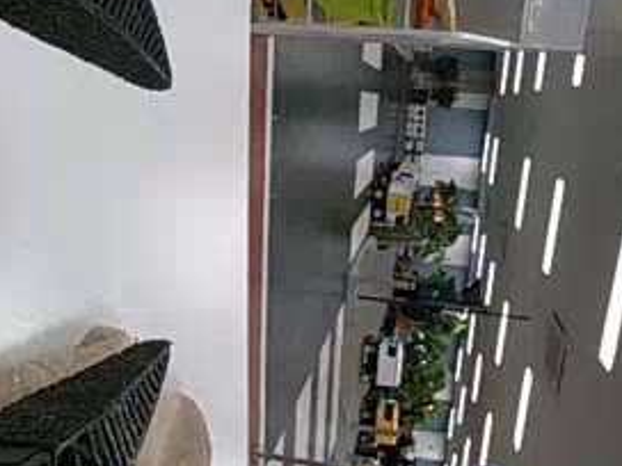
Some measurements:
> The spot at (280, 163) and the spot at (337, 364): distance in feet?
13.5 feet
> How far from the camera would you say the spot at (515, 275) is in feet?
About 25.5 feet from the camera.
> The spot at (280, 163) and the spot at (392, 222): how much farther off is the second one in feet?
Depth difference is 18.5 feet.
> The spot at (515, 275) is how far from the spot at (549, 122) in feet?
Roughly 8.2 feet in a straight line.
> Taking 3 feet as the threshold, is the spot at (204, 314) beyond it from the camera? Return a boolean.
false
